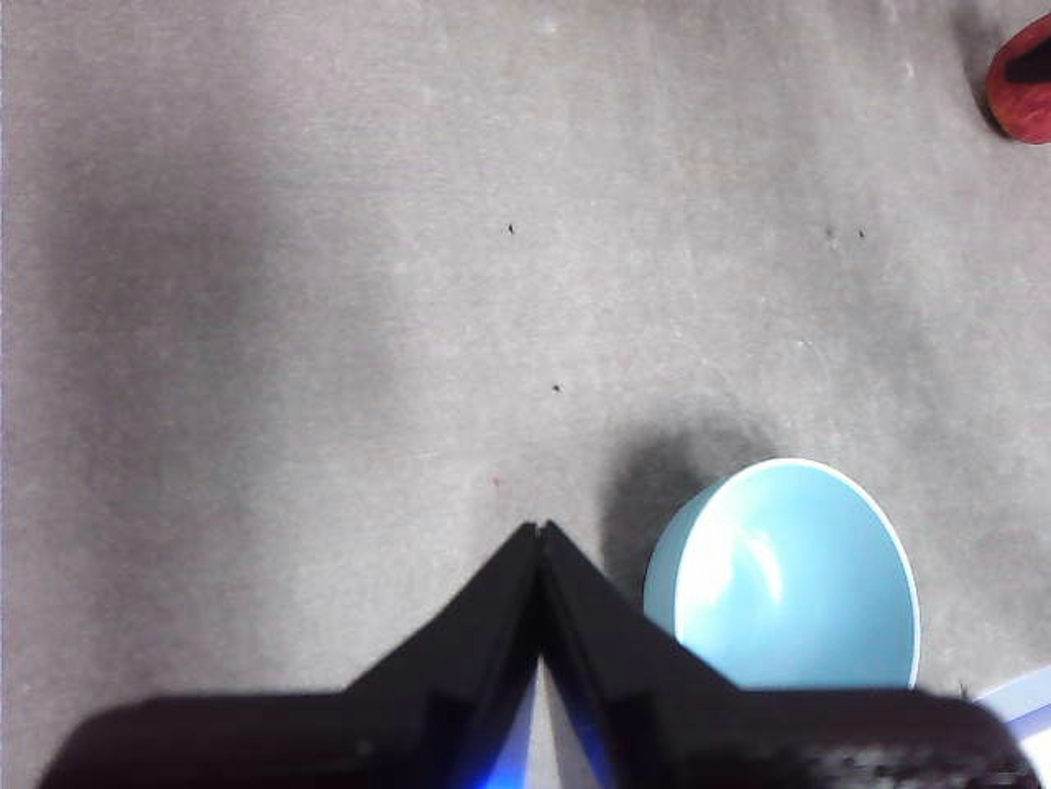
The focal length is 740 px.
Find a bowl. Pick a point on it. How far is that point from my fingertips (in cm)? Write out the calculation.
Where the fingertips would meet: at (543, 574), depth ≈ 12.3 cm
Bowl: at (784, 576), depth ≈ 34.8 cm
Forward = object depth - fingertip depth = 34.8 - 12.3 = 22.5 cm
Right of the fingertips ≈ 11.4 cm
Down from the fingertips ≈ 5.4 cm
Total distance = √(forward² + right² + down²) = √(22.5² + 11.4² + 5.4²) = 25.8 cm
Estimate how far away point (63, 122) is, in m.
0.26
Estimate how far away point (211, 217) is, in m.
0.28
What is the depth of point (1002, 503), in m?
0.43
